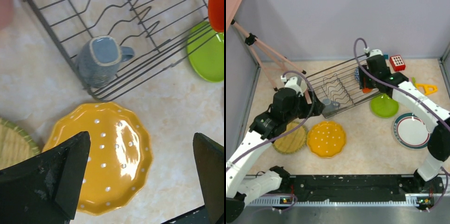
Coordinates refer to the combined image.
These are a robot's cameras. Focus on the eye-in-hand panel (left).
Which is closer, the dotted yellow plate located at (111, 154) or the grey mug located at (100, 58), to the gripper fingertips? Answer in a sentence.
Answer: The closer one is the grey mug.
